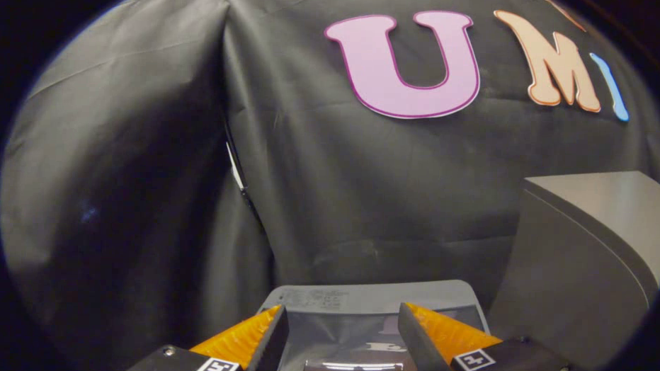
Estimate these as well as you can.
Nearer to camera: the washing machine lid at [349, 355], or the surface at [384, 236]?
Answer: The washing machine lid at [349, 355]
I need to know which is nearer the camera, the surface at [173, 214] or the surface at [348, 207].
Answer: The surface at [173, 214]
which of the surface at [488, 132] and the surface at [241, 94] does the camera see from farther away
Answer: The surface at [241, 94]
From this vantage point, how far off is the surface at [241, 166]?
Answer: 45.9 cm
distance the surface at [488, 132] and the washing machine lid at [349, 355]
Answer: 47.3 cm
